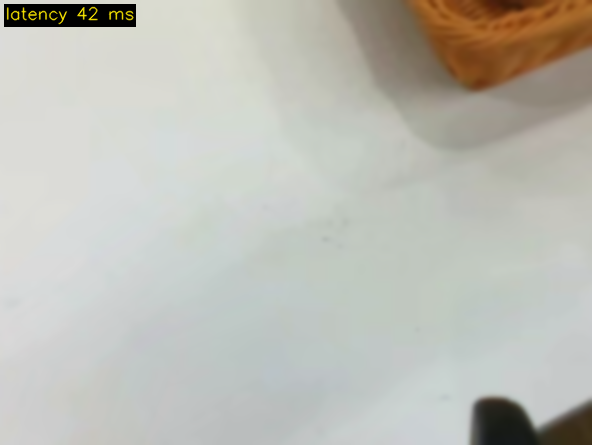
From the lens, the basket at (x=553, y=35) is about 44.2 cm away.
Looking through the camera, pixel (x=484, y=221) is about 46.9 cm away.
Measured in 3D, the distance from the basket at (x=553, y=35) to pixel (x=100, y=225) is 27.3 cm.
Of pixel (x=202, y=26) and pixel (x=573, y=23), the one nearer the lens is pixel (x=573, y=23).
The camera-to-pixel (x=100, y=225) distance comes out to 49.0 cm.
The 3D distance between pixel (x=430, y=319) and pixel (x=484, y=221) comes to 6.9 cm.
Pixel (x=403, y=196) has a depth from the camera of 48.1 cm.
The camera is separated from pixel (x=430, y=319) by 44.2 cm.
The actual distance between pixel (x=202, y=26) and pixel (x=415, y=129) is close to 15.9 cm.
